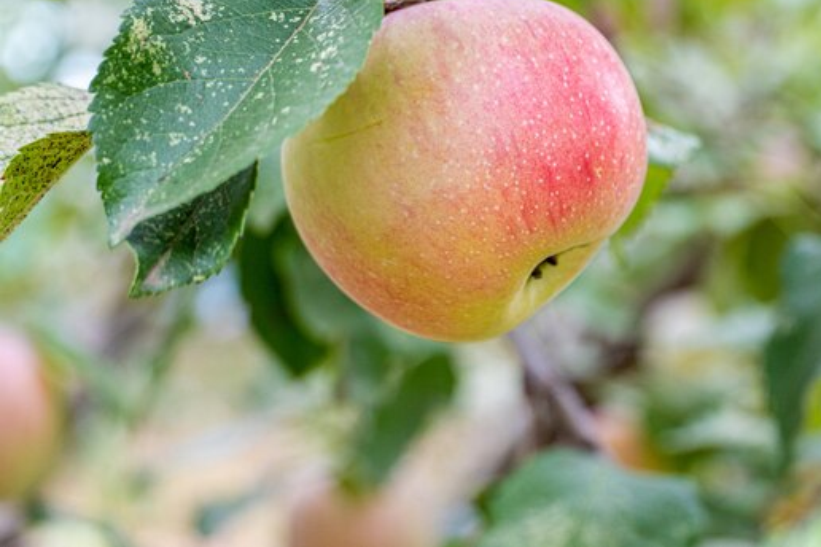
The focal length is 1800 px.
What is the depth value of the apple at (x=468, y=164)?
In this image, the depth of the apple at (x=468, y=164) is roughly 36.8 centimeters.

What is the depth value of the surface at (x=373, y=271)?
In this image, the depth of the surface at (x=373, y=271) is roughly 37.9 centimeters.

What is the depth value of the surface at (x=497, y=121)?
In this image, the depth of the surface at (x=497, y=121) is roughly 37.0 centimeters.

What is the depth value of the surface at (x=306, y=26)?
In this image, the depth of the surface at (x=306, y=26) is roughly 36.4 centimeters.

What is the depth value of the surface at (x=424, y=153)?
In this image, the depth of the surface at (x=424, y=153) is roughly 36.7 centimeters.

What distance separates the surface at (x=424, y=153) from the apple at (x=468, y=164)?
The direct distance between the surface at (x=424, y=153) and the apple at (x=468, y=164) works out to 0.9 centimeters.

